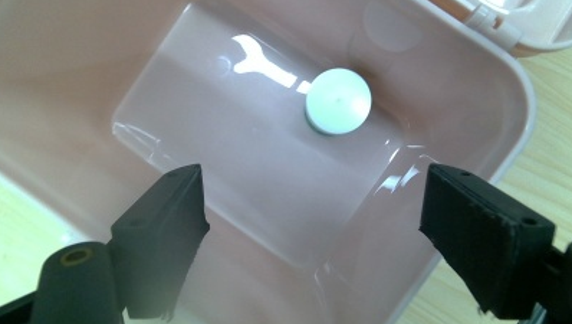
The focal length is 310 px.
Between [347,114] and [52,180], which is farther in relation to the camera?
[347,114]

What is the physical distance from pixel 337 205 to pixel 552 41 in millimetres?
161

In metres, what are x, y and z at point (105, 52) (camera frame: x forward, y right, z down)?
(0.213, -0.124, -0.075)

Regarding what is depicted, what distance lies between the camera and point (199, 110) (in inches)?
9.87

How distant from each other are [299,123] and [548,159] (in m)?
0.199

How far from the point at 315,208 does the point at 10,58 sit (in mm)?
208

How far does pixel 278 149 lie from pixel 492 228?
0.614 ft

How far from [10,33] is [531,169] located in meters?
0.351

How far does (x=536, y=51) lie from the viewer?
0.126m

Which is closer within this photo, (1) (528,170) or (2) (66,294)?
(2) (66,294)

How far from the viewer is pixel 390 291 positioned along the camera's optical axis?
13.4 cm

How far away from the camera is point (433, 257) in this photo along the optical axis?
3.93 inches

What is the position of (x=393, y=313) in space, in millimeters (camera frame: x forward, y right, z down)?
(121, 42, 59)

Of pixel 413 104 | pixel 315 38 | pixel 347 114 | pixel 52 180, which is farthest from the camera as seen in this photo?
pixel 315 38

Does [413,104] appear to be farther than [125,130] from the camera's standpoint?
No

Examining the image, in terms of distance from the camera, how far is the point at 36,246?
256 millimetres

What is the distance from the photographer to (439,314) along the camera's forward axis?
24.8cm

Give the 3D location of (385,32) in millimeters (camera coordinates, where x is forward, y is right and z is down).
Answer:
(162, 52, -67)

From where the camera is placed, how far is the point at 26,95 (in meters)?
0.175

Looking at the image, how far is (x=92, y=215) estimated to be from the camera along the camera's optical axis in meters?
0.142

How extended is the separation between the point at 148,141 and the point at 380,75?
0.607 feet

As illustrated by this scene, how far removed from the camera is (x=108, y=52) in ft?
0.705

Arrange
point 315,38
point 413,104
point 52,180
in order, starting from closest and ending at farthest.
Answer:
point 52,180 < point 413,104 < point 315,38
